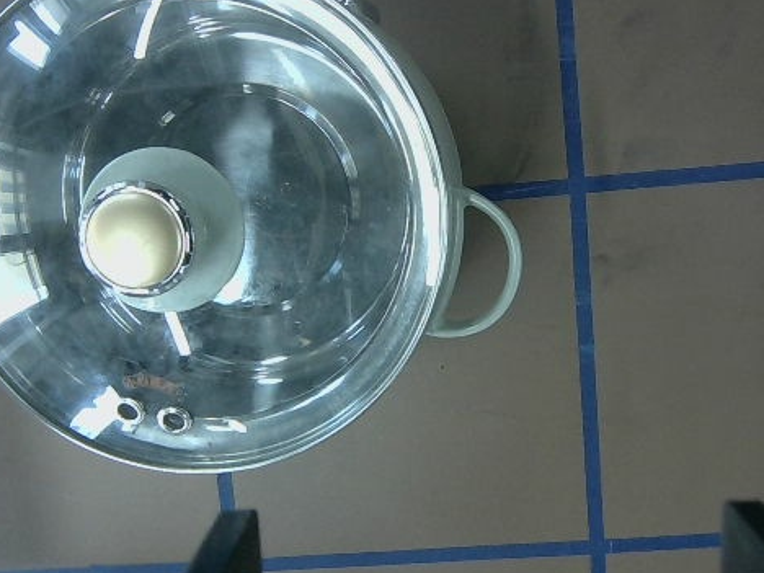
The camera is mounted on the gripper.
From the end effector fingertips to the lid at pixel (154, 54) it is 296 mm.
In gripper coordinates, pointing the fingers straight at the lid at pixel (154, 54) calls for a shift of 147 mm to the left and 131 mm up.
